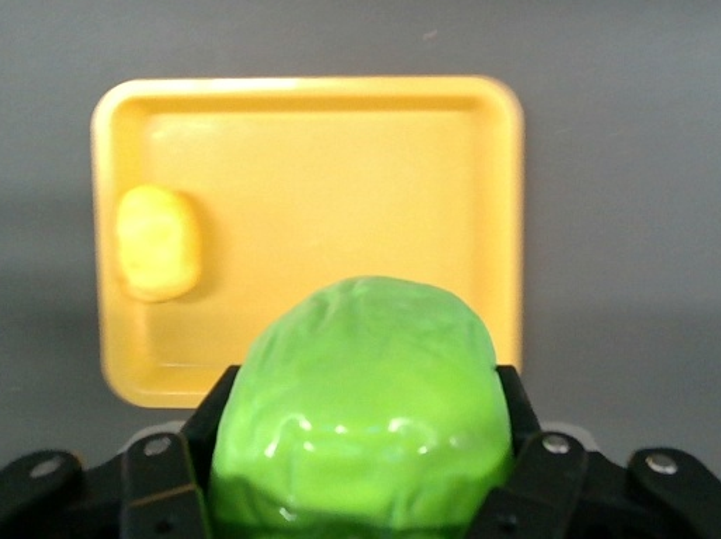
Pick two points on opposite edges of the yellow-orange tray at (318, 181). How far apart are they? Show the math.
Actual span: about 33.7 cm
Edges: (97, 243), (520, 239)
Span in the image = sqrt((520 - 97)^2 + (243 - 239)^2) = 423 px
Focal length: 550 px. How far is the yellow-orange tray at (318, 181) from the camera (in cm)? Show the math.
Depth = focal length * actual span / span in the image = 550 * 33.7 / 423 = 43.8 cm
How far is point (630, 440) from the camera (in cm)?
46.4
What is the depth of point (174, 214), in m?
0.41
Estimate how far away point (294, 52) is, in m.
0.44
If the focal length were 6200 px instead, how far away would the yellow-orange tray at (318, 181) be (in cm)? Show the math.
Depth = focal length * actual span / span in the image = 6200 * 33.7 / 423 = 493.9 cm
